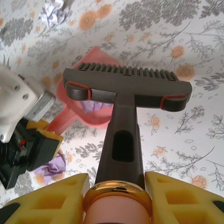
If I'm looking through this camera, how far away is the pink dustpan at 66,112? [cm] Estimated at 29.9 centimetres.
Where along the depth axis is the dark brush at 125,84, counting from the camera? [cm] The depth is 19.1 centimetres.
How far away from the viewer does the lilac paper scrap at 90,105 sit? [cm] About 30.4 centimetres.
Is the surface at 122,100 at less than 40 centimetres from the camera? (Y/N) Y
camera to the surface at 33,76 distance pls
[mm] Around 439 millimetres.
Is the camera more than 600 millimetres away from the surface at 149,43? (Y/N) N
